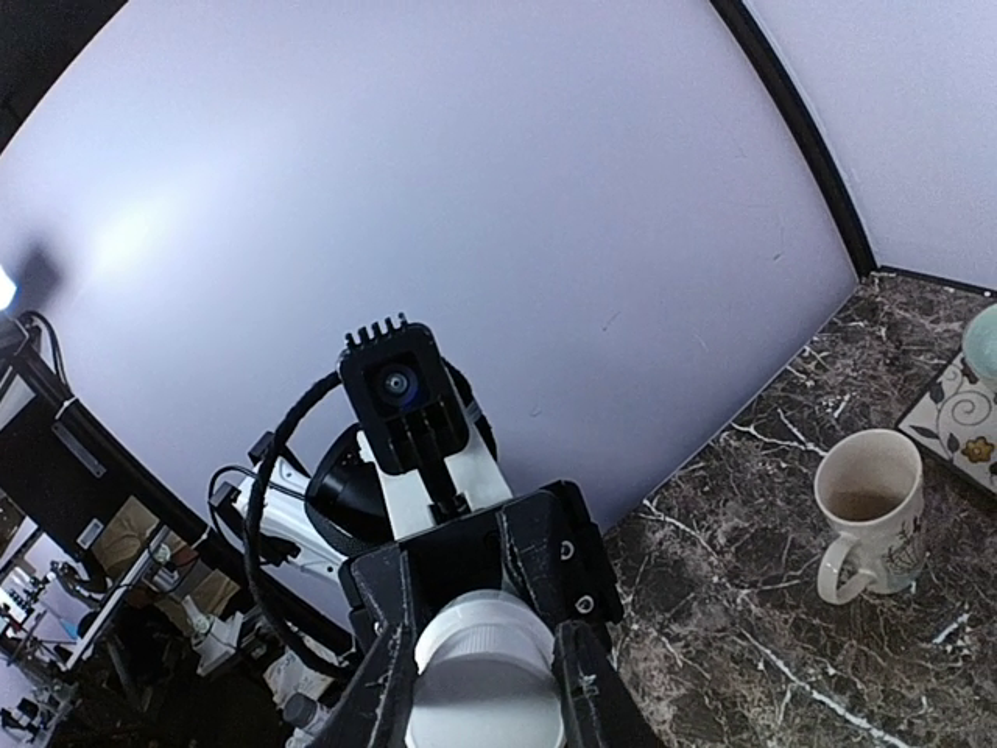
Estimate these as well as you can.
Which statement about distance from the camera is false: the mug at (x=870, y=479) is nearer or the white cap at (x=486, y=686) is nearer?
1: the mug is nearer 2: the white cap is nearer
1: the mug is nearer
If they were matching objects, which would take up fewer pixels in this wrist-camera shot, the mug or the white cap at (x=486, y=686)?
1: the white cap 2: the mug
2: the mug
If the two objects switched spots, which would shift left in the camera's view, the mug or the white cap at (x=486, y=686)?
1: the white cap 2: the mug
2: the mug
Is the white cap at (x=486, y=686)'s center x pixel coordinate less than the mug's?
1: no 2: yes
2: yes
